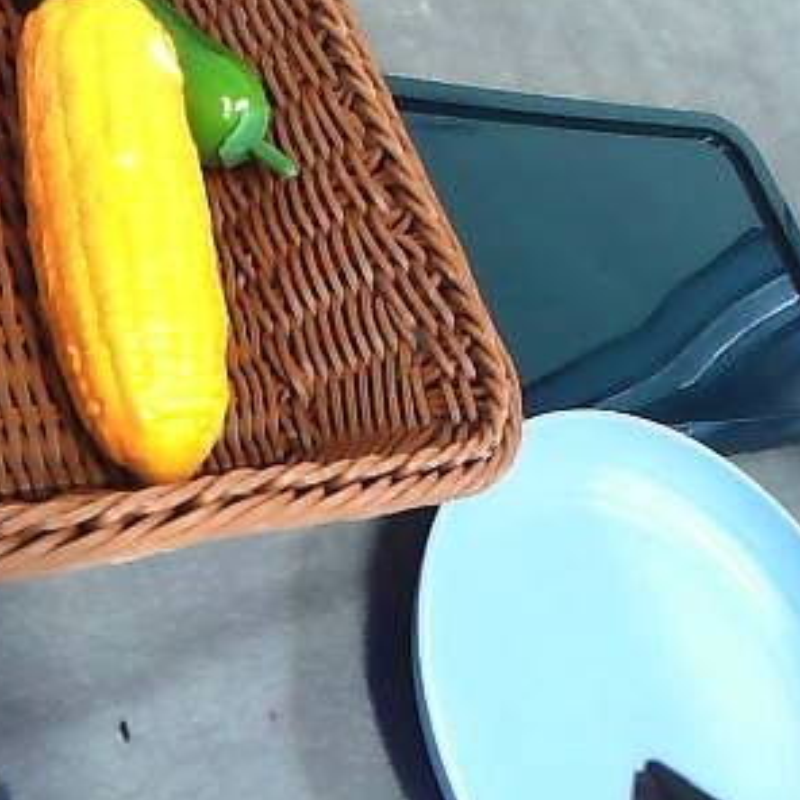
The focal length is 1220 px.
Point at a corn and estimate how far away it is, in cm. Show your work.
Location: (122, 241)
Edge pixels: (35, 252), (210, 221)
Size in the image = √((210 − 35)² + (252 − 221)²) = 178 px
Real size ≈ 4.5 cm
Depth = focal length × real size ÷ size in the image = 1220 × 4.5 ÷ 178 = 30.8 cm
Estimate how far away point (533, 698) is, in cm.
37.5
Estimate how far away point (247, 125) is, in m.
0.36
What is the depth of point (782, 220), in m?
0.57
